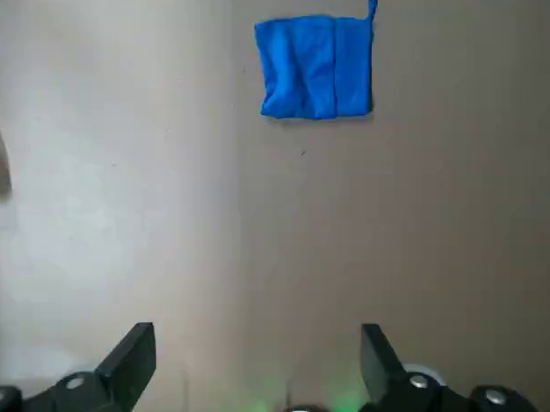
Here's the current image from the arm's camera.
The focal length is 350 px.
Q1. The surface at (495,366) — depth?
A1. around 25.8 in

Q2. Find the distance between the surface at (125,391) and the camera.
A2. around 4.5 in

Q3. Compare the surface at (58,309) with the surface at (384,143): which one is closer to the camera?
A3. the surface at (384,143)

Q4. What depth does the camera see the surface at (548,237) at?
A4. around 23.2 in

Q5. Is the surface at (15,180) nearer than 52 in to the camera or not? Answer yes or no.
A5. yes

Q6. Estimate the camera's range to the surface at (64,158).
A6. around 23.1 in

